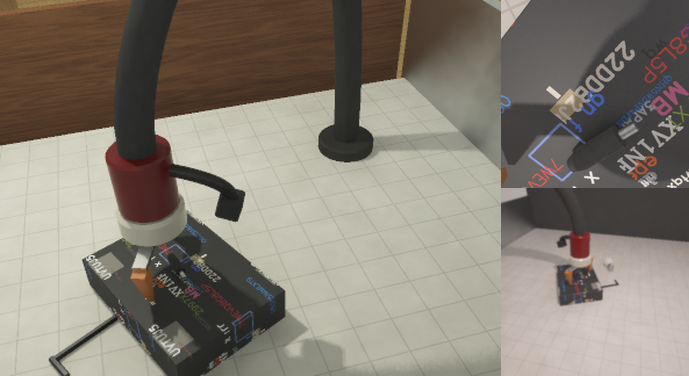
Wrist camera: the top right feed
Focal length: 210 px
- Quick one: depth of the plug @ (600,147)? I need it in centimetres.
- Roughly 10.9 centimetres.
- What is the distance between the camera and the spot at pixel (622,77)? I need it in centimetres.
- The depth is 10.6 centimetres.
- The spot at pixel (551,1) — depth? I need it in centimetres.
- It's 9.7 centimetres away.
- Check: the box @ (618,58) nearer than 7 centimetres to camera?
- No
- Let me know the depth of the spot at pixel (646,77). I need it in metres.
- I'd estimate 0.104 metres.
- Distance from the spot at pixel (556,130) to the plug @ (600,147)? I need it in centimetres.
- Around 2.8 centimetres, point to point.
